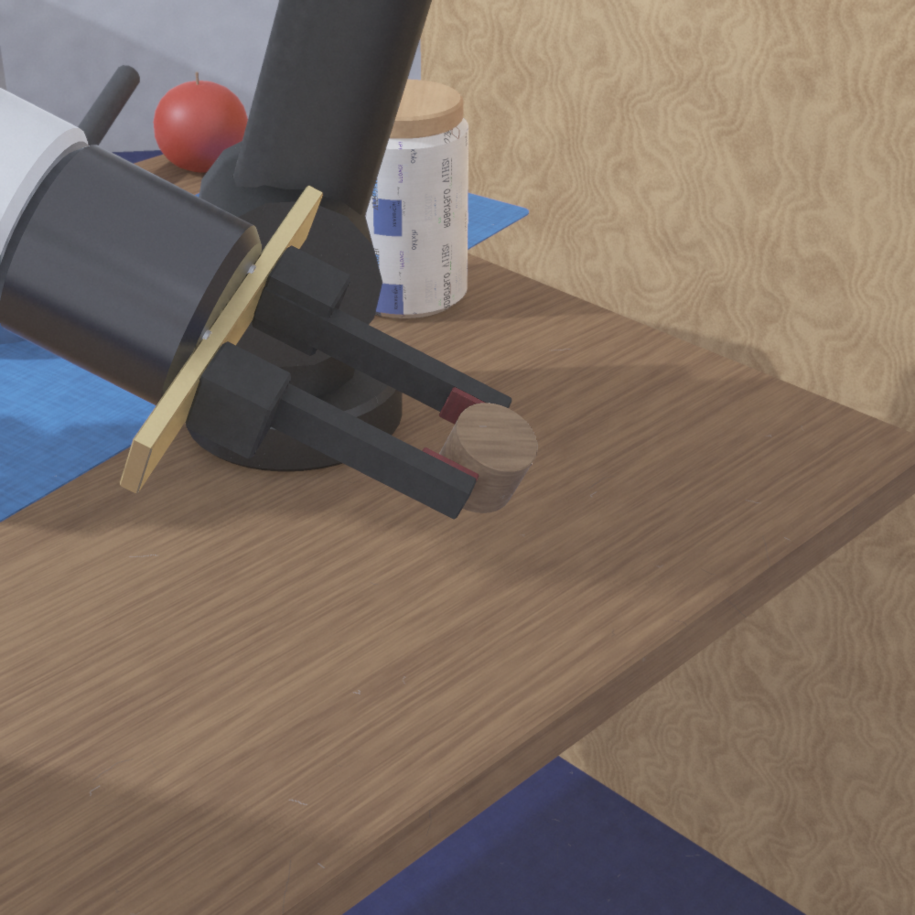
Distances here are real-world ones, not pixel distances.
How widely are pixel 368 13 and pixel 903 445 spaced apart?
412 mm

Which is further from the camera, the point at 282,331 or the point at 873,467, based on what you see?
the point at 873,467

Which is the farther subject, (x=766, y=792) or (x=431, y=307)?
(x=766, y=792)

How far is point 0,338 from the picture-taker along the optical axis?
1.047 meters

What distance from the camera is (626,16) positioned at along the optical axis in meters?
1.361

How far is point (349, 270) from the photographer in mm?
863

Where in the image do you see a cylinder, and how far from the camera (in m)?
[491,453], 0.474 m

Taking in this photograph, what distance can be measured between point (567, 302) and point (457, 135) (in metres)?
0.152

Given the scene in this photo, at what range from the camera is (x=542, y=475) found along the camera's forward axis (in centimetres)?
91.6

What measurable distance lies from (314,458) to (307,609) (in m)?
0.131

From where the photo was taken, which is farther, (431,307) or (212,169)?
(431,307)

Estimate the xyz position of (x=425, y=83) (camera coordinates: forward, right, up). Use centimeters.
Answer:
(107.1, -2.2, 25.7)

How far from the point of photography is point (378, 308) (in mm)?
1082

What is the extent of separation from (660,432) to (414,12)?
0.977ft

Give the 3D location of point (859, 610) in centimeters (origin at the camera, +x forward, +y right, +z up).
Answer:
(142.6, 36.8, -14.0)

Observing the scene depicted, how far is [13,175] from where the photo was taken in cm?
44.9

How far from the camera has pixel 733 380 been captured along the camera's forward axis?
101.7 centimetres

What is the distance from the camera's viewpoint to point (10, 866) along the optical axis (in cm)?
65.2
